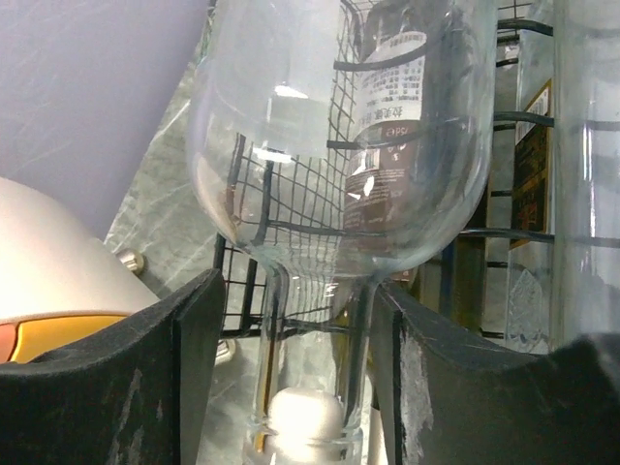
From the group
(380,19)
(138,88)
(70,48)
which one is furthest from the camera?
(138,88)

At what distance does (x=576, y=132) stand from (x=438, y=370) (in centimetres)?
15.4

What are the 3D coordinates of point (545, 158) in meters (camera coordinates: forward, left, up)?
(0.182, -0.103, 0.032)

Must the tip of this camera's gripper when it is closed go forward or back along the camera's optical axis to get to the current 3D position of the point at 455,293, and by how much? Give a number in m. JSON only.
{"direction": "forward", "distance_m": 0.052}

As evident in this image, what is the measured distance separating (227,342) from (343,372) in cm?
20.7

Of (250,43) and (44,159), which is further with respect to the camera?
(44,159)

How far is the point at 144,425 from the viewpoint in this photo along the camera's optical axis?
0.082 m

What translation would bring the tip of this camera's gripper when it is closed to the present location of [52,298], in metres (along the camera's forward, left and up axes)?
(0.032, 0.106, -0.011)

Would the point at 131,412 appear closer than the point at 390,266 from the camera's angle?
Yes

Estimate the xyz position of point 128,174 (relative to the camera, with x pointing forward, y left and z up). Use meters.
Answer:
(0.416, 0.180, 0.057)

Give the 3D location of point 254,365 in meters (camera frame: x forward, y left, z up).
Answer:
(0.311, 0.041, -0.099)

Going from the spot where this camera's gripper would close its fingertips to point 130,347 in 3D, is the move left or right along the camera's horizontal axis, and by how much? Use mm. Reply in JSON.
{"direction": "left", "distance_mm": 29}

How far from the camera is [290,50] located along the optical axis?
0.120m

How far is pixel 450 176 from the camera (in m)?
0.124

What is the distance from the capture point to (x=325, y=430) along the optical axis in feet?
0.384

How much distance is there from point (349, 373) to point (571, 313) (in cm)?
9.7

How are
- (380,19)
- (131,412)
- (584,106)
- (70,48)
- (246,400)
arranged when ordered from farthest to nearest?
(70,48)
(246,400)
(584,106)
(380,19)
(131,412)

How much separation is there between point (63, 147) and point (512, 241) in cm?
37.1

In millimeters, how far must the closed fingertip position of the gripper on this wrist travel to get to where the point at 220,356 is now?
186

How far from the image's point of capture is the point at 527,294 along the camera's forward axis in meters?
0.187

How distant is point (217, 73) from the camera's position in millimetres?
125

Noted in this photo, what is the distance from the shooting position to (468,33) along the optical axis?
0.126 meters

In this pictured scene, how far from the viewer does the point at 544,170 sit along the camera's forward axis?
18.1 centimetres

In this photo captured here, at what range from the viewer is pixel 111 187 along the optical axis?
16.57 inches

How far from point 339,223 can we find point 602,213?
0.115 m

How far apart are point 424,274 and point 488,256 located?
0.034m

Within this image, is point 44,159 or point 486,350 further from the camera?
point 44,159
